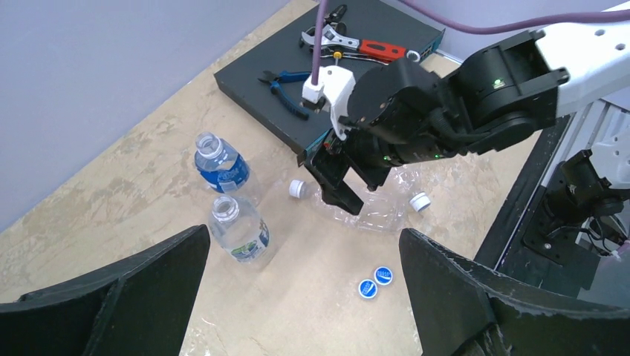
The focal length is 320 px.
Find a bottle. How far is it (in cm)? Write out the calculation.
Pixel: (239, 230)
Endpoints: (220, 245), (261, 218)
Span in pixels = √((261 - 220)² + (245 - 218)²) = 49 px
Actual span ≈ 6.2 cm
Depth = focal length × actual span / span in pixels = 320 × 6.2 / 49 = 40.5 cm
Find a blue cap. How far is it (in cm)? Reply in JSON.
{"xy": [383, 276], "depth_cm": 51.2}
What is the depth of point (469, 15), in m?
0.70
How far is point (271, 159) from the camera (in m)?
0.63
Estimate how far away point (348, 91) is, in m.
0.35
